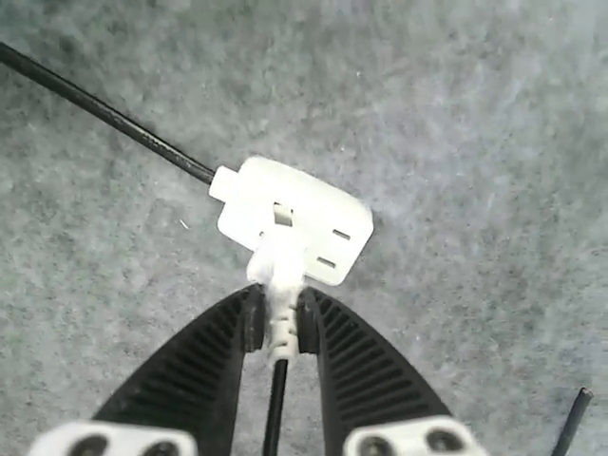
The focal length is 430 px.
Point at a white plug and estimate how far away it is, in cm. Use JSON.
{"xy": [334, 222], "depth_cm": 13.7}
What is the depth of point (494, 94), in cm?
13.4
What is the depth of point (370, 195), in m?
0.152
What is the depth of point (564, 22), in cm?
12.4
